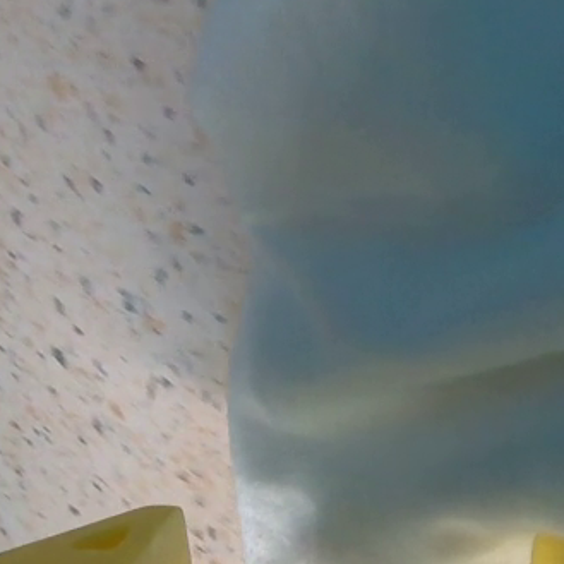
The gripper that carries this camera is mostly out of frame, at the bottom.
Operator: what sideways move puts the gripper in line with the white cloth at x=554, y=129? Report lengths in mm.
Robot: Right by 21 mm.
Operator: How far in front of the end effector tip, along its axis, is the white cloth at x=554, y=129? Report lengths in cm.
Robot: 0.6 cm.
